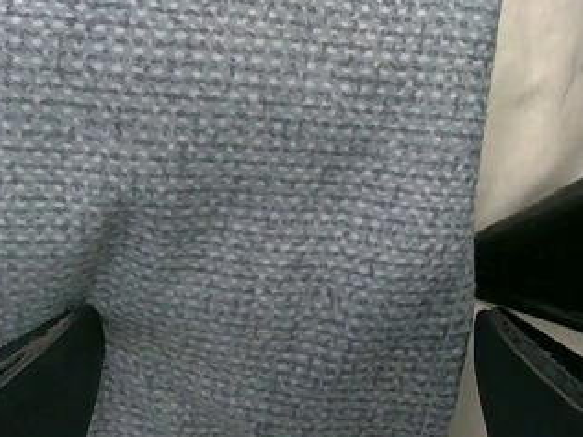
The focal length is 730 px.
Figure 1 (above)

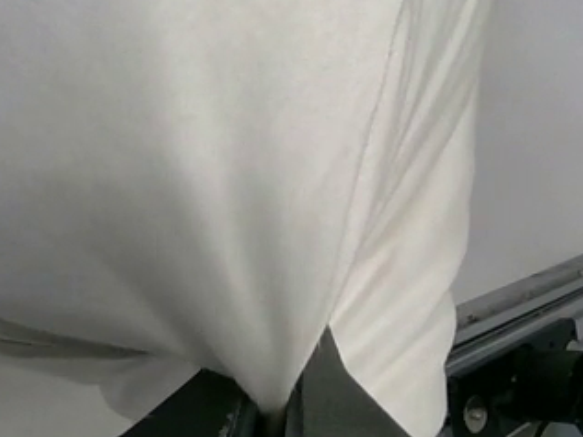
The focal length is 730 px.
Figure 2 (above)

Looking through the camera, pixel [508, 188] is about 65.0 centimetres away.
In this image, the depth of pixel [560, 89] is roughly 72.5 centimetres.
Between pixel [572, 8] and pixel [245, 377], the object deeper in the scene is pixel [572, 8].
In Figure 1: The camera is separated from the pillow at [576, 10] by 13.6 centimetres.
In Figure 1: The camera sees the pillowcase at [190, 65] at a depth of 12.0 centimetres.
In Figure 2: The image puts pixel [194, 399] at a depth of 9.5 centimetres.
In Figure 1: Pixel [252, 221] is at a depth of 13.2 centimetres.
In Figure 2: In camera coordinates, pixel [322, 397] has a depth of 9.5 centimetres.
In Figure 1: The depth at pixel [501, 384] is 12.6 centimetres.
